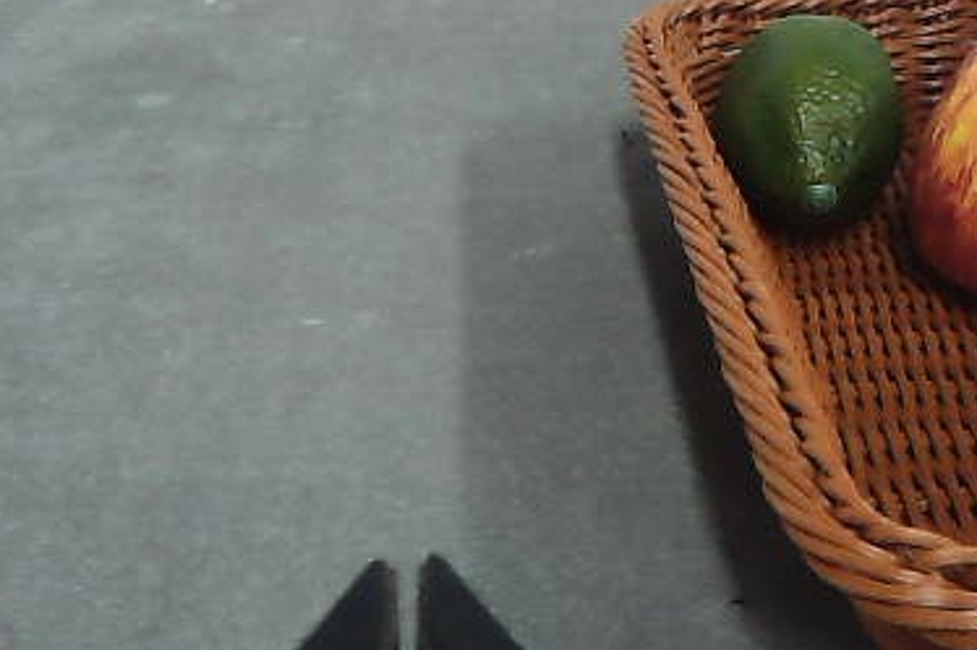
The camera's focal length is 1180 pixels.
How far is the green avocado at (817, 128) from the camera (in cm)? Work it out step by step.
Real size ≈ 6.9 cm
Endpoints: (769, 26), (860, 217)
Apparent size = √((860 − 769)² + (217 − 26)²) = 212 px
Depth = focal length × real size / apparent size = 1180 × 6.9 / 212 = 38.4 cm
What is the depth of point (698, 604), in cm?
26.8
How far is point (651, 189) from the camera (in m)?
0.43
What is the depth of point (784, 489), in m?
0.21
